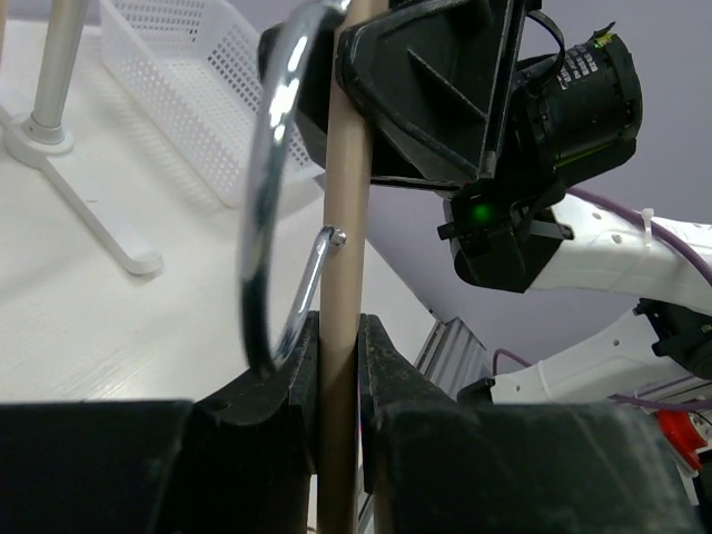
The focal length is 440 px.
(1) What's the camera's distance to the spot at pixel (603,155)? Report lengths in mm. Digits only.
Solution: 244
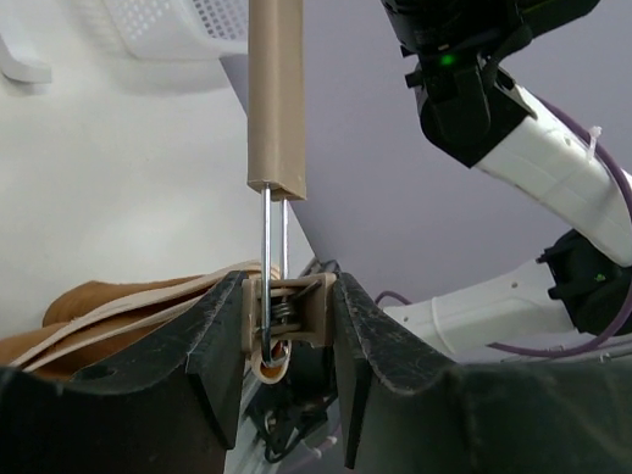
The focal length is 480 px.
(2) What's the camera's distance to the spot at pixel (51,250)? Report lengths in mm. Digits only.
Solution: 382
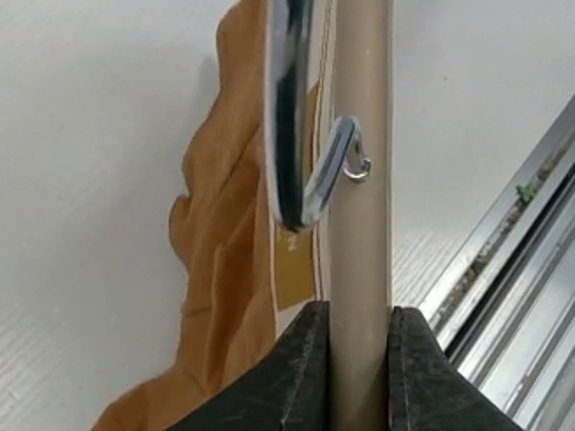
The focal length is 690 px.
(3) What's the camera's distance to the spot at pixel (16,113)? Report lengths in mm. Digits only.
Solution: 380
